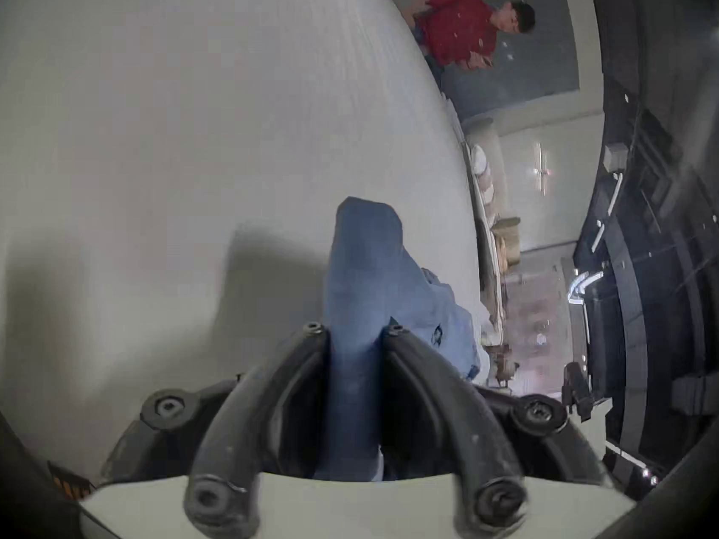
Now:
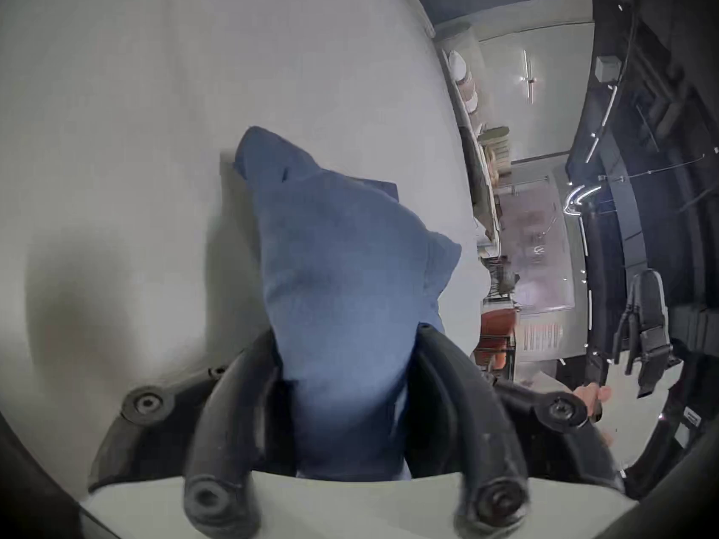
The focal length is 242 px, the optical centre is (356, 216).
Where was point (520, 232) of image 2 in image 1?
[524, 321]
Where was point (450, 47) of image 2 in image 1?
[473, 142]
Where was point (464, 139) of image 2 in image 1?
[478, 229]
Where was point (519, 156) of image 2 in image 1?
[528, 246]
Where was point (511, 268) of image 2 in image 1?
[512, 356]
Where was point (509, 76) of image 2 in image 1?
[524, 169]
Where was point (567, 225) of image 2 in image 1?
[570, 313]
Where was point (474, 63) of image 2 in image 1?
[494, 157]
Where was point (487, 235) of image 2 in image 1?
[490, 321]
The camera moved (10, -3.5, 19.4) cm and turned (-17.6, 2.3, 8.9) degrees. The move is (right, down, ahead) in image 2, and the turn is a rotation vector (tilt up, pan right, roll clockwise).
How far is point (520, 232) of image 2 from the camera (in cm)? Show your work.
Same point in image 1: (524, 321)
Lens distortion: too large to triangulate
Depth: about 632.0 cm
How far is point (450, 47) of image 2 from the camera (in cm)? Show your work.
Same point in image 1: (473, 142)
Lens distortion: too large to triangulate
Depth: about 225.0 cm
